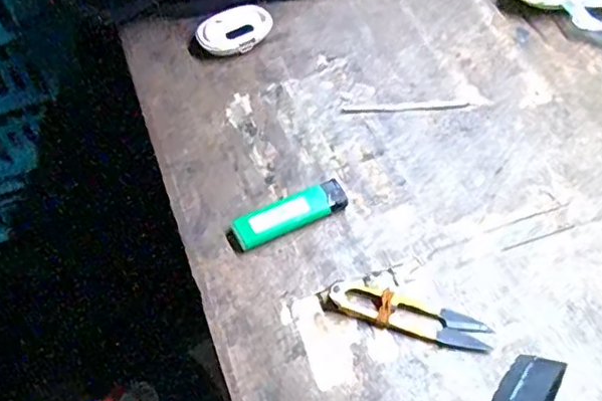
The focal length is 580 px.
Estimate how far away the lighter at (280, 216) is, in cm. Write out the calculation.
Edges: (229, 241), (343, 190)
Real size ≈ 8.6 cm
Apparent size = sqrt((343 - 229)^2 + (241 - 190)^2) = 125 px
Distance from the camera = focal length * real size / apparent size = 580 * 8.6 / 125 = 39.9 cm
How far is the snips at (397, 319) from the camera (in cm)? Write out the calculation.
Edges: (320, 293), (491, 350)
Real size ≈ 11.2 cm
Apparent size = sqrt((491 - 320)^2 + (350 - 293)^2) = 180 px
Distance from the camera = focal length * real size / apparent size = 580 * 11.2 / 180 = 36.1 cm
